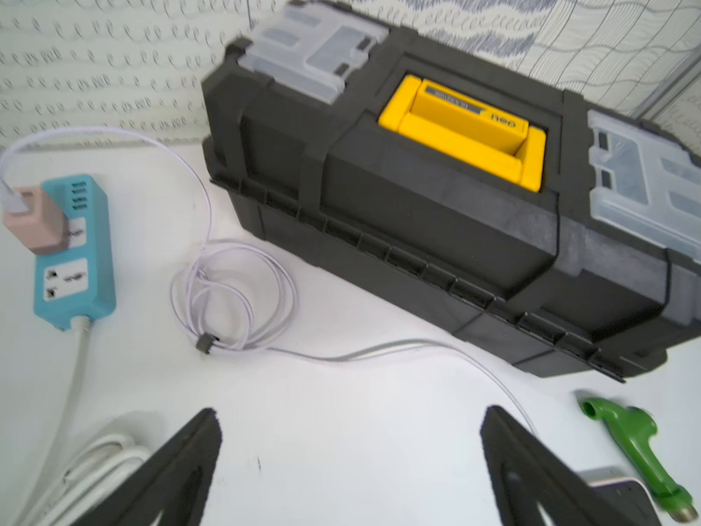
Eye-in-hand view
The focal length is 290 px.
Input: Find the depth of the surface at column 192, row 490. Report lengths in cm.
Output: The depth is 8.3 cm.
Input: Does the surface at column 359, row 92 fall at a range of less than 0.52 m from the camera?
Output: Yep.
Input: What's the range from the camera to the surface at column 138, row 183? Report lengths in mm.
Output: It's 378 mm away.
